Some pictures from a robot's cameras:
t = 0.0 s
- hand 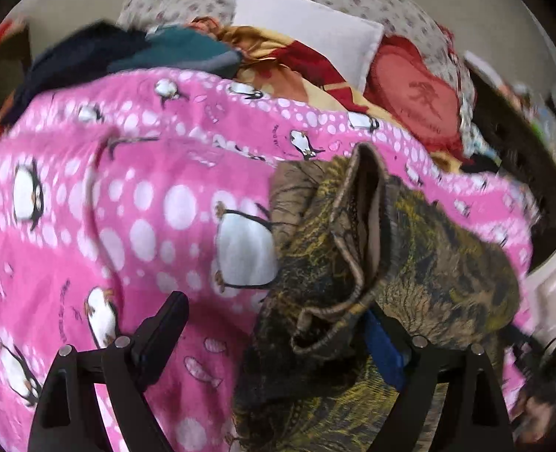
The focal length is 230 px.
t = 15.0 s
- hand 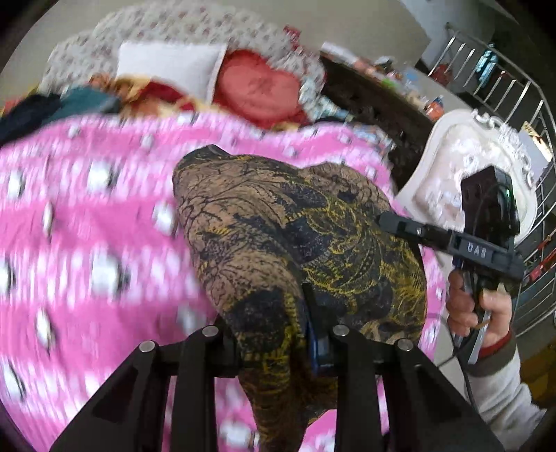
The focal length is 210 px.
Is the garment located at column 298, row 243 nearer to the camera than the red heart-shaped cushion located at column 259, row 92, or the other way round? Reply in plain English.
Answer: Comparing the red heart-shaped cushion located at column 259, row 92 with the garment located at column 298, row 243, the nearer to the camera is the garment.
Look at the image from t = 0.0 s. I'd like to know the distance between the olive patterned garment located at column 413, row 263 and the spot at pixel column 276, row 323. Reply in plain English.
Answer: As the crow flies, the olive patterned garment located at column 413, row 263 to the spot at pixel column 276, row 323 is 3.6 in.
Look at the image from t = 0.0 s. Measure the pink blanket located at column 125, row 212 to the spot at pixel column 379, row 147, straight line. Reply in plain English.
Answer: The 3D distance between the pink blanket located at column 125, row 212 and the spot at pixel column 379, row 147 comes to 12.3 in.
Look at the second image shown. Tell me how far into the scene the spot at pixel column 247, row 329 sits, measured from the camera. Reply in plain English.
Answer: The spot at pixel column 247, row 329 has a depth from the camera of 2.9 in.
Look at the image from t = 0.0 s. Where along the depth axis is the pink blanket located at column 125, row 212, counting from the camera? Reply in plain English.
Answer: The estimated depth of the pink blanket located at column 125, row 212 from the camera is 4.1 in.
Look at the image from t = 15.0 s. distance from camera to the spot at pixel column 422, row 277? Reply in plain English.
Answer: Along the camera's viewing axis, the spot at pixel column 422, row 277 is 6.4 in out.
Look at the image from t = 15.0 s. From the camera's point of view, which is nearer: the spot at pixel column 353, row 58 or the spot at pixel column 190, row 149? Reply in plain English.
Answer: Measured from the camera, the closer of the spot at pixel column 353, row 58 and the spot at pixel column 190, row 149 is the spot at pixel column 190, row 149.
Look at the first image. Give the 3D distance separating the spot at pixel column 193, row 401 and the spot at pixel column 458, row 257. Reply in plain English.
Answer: distance from the spot at pixel column 193, row 401 to the spot at pixel column 458, row 257 is roughly 8.2 in
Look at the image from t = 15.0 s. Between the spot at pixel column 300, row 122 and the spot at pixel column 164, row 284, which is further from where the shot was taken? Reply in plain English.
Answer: For the spot at pixel column 164, row 284 versus the spot at pixel column 300, row 122, the deeper object is the spot at pixel column 300, row 122.
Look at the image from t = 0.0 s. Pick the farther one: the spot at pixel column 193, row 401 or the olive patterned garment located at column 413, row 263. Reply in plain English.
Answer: Depth comparison of the spot at pixel column 193, row 401 and the olive patterned garment located at column 413, row 263: the farther is the olive patterned garment located at column 413, row 263.
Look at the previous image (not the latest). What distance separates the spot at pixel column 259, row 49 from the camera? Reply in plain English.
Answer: The spot at pixel column 259, row 49 appears at a camera distance of 14.5 in.
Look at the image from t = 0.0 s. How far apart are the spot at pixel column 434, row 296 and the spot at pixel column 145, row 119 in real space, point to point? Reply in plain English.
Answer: The 3D distance between the spot at pixel column 434, row 296 and the spot at pixel column 145, row 119 comes to 11.5 in.
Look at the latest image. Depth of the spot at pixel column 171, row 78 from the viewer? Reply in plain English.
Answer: The image puts the spot at pixel column 171, row 78 at a depth of 19.8 in.
